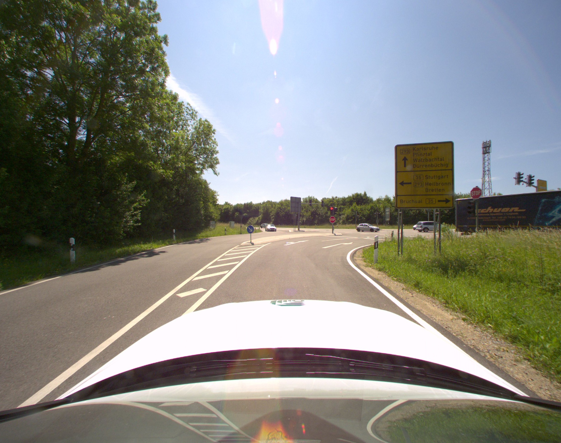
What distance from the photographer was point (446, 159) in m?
7.87

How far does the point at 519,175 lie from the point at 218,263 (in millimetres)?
30700

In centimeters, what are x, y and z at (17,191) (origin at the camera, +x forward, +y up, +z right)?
(883, 121, -1124)

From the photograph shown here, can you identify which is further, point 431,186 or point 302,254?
point 302,254

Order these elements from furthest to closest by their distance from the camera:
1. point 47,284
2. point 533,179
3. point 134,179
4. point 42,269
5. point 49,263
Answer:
point 533,179, point 134,179, point 49,263, point 42,269, point 47,284

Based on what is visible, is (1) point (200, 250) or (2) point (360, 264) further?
(1) point (200, 250)

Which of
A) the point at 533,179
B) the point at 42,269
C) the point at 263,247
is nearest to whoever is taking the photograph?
the point at 42,269

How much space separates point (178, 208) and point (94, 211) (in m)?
10.0

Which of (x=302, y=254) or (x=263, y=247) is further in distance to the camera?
(x=263, y=247)

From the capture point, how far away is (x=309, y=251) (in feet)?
35.6

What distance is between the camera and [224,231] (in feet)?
103

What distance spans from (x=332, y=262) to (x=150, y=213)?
55.5 feet

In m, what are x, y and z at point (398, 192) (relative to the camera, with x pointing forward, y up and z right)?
(8.18, 1.08, 4.47)

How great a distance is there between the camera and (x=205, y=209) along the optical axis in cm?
2931

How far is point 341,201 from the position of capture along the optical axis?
256 ft

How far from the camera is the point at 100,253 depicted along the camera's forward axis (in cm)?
981

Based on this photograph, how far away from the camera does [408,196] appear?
8096mm

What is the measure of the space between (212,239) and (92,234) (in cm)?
818

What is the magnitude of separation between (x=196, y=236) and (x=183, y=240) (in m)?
5.65

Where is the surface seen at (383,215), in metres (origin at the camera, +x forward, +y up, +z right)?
(64.43, 1.33, 30.33)

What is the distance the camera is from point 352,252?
10284 millimetres

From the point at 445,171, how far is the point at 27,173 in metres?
17.1

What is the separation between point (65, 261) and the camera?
770cm
